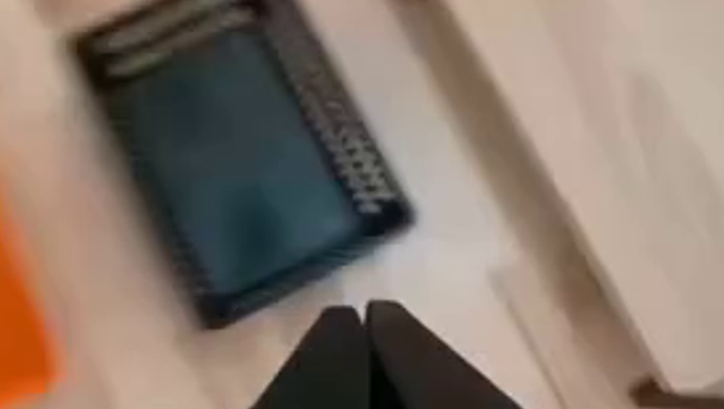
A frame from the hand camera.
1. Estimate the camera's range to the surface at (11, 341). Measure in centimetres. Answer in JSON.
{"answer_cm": 41.3}
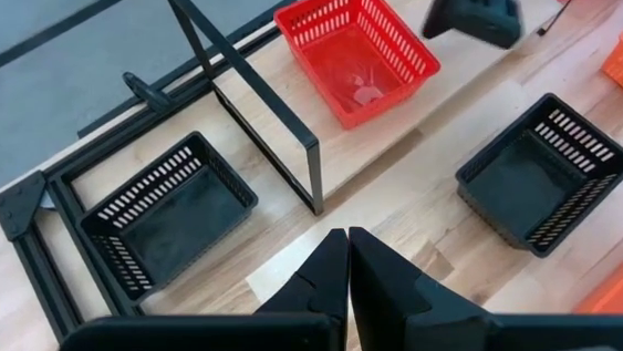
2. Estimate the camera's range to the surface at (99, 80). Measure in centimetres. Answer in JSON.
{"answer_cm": 152.0}
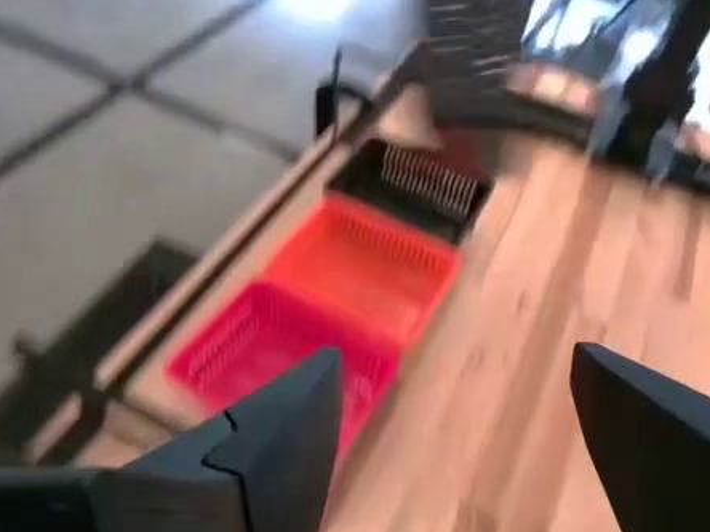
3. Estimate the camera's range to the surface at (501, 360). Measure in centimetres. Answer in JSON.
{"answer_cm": 54.7}
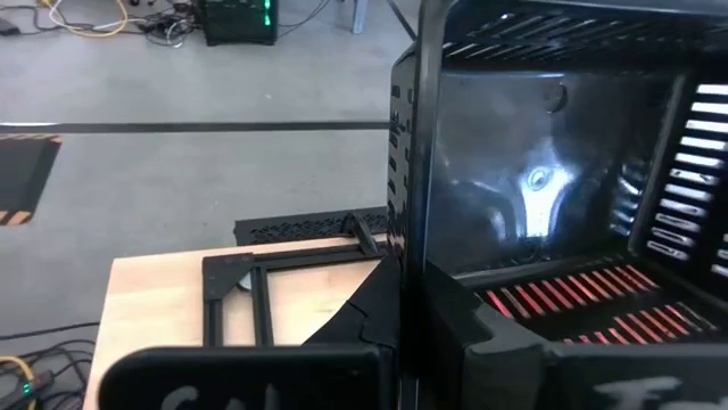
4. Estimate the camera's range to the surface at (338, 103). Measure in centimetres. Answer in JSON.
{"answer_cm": 233.1}
